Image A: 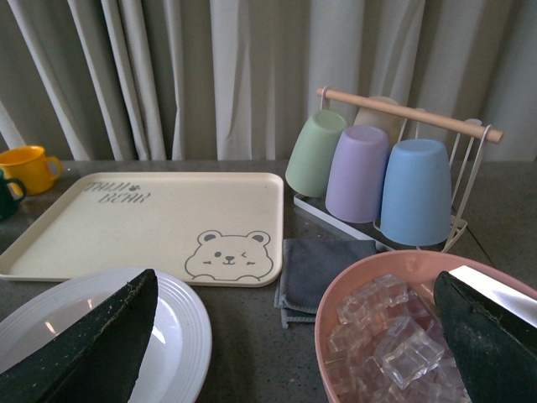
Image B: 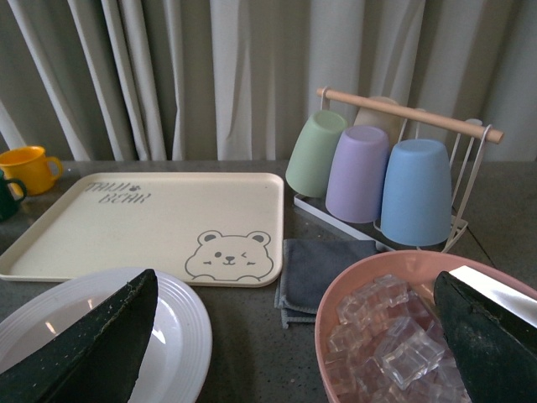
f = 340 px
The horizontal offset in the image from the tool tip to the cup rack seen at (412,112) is 6.8 inches to the right.
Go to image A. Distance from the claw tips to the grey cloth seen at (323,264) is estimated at 12.8 inches.
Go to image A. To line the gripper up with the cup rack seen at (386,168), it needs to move 5.0 inches to the right.
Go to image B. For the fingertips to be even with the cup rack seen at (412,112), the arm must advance 13.7 inches.
